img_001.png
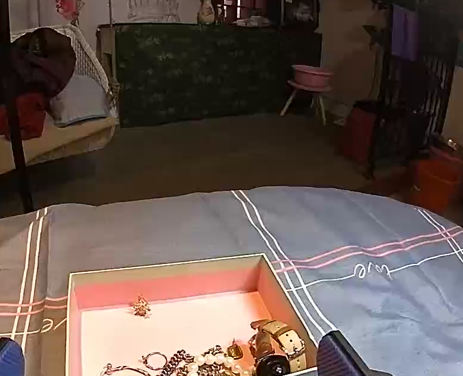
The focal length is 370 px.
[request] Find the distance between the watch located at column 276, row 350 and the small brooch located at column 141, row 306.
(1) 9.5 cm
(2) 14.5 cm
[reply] (2)
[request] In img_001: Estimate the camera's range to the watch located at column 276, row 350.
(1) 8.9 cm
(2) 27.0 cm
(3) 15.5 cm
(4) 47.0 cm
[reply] (2)
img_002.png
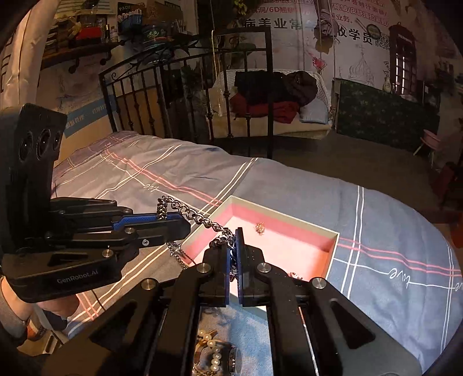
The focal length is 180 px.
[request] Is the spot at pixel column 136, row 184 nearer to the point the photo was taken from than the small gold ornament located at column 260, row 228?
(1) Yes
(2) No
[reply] (2)
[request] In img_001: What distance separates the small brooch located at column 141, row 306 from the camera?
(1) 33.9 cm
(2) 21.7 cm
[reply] (1)
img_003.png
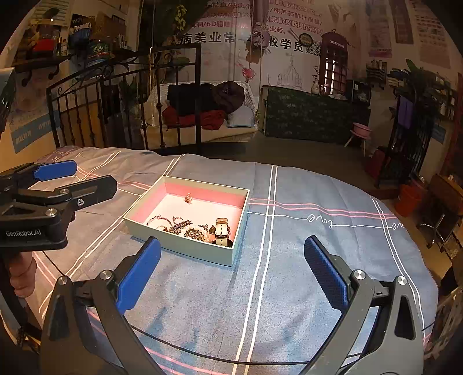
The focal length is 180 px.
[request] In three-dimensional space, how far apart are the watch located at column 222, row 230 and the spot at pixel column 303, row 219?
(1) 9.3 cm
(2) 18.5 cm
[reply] (2)
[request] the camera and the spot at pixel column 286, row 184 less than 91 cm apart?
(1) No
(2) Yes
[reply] (2)
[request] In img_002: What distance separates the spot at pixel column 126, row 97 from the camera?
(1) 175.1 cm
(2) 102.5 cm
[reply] (2)
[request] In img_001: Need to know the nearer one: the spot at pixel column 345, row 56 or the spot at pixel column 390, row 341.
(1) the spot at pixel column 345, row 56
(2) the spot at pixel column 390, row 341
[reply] (2)
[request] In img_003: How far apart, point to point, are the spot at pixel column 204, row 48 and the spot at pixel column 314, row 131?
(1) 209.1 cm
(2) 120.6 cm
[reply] (1)
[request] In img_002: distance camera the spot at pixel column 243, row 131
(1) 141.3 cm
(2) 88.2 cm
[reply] (1)
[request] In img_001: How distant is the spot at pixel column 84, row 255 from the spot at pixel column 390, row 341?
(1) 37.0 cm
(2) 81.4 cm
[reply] (1)
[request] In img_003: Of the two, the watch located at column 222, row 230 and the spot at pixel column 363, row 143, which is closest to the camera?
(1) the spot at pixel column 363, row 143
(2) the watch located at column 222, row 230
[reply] (2)
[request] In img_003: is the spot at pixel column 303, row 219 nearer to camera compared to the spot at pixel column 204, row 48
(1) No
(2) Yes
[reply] (2)
